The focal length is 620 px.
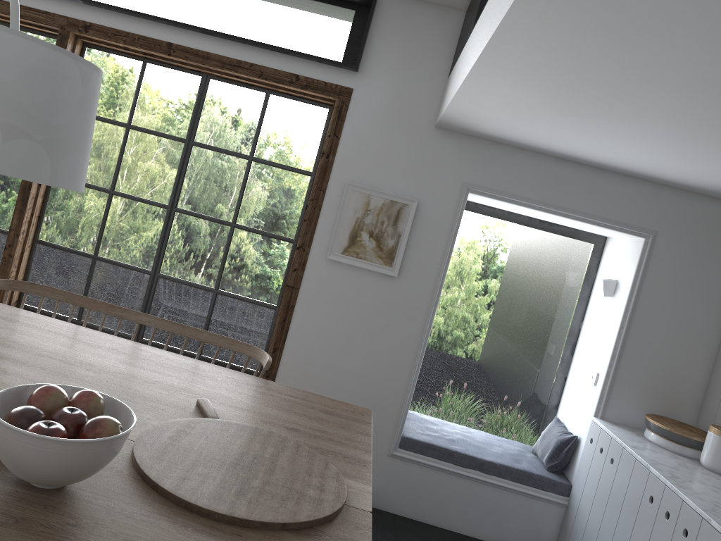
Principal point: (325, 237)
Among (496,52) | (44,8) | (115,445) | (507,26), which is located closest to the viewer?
(115,445)

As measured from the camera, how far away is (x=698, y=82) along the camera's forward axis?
1.85 meters

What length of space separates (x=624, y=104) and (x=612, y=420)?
84.6 inches

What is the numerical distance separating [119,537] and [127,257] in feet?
9.47

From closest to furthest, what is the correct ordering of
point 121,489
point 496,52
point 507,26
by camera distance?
point 121,489, point 507,26, point 496,52

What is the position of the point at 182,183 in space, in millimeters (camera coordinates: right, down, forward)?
(-904, -339, 3938)

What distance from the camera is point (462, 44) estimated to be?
127 inches

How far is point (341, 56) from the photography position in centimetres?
383

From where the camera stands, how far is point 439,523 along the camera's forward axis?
146 inches

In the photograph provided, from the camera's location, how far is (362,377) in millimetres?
3731

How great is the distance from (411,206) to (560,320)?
143 centimetres

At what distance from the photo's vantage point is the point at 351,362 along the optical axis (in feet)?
12.2

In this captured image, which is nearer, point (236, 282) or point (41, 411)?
point (41, 411)

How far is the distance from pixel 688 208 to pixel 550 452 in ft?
5.43

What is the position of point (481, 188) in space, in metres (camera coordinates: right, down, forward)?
(0.92, -0.29, 3.65)

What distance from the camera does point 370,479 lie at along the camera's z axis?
6.16 feet

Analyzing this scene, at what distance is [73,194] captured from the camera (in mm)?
3998

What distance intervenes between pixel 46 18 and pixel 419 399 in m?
3.46

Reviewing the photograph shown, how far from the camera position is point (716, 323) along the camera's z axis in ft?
11.7

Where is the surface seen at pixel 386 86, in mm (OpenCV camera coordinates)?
(363, -894, 3690)

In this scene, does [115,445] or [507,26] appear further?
[507,26]

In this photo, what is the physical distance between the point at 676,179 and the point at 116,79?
11.0ft

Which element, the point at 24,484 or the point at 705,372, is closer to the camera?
the point at 24,484
